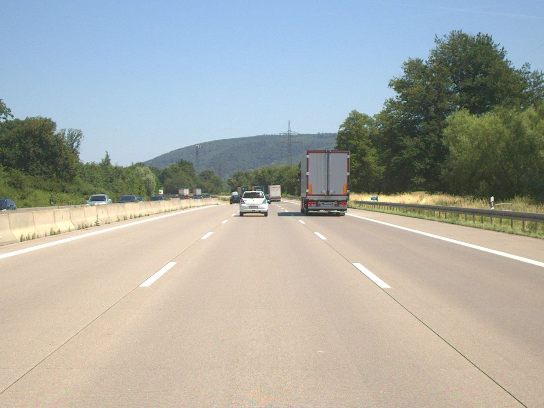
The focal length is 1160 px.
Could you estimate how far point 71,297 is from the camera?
1622 centimetres

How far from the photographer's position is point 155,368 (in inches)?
390

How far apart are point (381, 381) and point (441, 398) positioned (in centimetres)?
71

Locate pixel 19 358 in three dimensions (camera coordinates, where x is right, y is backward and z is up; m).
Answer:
(-2.25, -10.39, -1.37)

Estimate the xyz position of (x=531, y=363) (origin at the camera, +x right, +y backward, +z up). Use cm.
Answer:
(227, -1020, -139)

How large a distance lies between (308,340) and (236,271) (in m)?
9.78

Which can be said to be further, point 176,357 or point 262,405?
point 176,357

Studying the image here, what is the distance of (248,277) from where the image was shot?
65.1 ft

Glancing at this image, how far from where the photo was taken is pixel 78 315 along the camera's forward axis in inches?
548

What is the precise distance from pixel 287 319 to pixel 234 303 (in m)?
1.86

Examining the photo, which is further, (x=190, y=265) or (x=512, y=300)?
(x=190, y=265)

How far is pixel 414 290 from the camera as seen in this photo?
57.4 feet

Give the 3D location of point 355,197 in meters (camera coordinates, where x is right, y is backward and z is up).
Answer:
(4.91, -68.87, 0.41)

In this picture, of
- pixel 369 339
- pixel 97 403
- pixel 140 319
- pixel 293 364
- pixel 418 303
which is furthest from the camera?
pixel 418 303

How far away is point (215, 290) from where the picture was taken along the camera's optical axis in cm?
1725

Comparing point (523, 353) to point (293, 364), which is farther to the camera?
point (523, 353)

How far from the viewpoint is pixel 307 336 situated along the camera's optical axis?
12034 millimetres

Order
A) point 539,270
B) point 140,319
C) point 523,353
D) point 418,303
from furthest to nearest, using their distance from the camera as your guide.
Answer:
point 539,270 → point 418,303 → point 140,319 → point 523,353

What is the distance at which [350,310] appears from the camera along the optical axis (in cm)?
1451

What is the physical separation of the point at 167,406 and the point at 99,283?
1043cm

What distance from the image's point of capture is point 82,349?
1105 centimetres

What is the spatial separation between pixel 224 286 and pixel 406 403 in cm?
991

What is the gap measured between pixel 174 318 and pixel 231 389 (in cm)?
471
